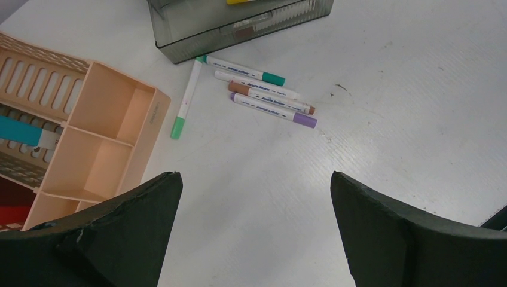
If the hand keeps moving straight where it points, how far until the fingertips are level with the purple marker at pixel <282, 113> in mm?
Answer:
177 mm.
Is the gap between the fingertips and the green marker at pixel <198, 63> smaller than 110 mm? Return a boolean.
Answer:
False
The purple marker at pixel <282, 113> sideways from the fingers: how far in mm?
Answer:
Right by 34 mm.
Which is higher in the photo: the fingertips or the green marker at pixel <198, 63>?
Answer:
The green marker at pixel <198, 63>.
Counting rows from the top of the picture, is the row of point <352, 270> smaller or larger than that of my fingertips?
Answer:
Larger.
